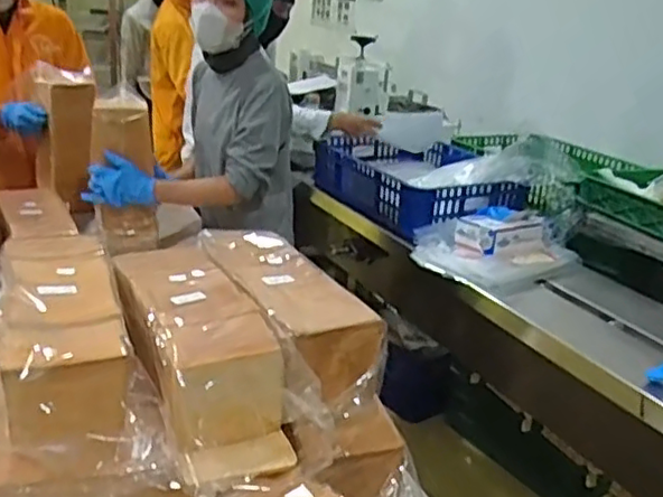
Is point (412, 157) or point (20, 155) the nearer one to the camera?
point (20, 155)

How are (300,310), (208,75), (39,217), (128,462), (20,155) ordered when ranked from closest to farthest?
(128,462) → (300,310) → (39,217) → (208,75) → (20,155)

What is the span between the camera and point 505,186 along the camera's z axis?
1.820 metres

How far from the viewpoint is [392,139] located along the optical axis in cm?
225.8

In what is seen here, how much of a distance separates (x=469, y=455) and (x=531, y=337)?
3.573 ft

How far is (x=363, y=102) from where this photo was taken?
2831 millimetres

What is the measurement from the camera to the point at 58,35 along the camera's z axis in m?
2.011

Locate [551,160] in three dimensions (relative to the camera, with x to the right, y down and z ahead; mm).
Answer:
(605, -242, 1875)

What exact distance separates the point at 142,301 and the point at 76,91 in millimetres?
1071

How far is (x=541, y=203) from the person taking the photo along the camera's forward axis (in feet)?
6.294

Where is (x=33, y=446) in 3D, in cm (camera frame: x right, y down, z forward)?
(-30.7, 20.4, 70.3)

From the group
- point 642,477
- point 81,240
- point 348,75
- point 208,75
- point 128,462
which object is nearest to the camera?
point 128,462

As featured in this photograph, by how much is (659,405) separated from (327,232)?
5.254ft

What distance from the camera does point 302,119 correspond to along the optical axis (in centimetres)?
206.3

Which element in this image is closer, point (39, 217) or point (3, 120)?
point (39, 217)

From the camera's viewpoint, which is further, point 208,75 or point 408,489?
point 208,75

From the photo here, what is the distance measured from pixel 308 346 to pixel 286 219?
0.936 metres

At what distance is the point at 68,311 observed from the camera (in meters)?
0.826

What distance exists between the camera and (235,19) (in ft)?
4.978

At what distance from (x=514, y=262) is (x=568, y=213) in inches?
14.81

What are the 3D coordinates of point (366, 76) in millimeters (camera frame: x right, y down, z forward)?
(145, -707, 2806)

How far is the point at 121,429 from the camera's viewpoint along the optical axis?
0.743m

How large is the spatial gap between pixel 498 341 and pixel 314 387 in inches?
35.40
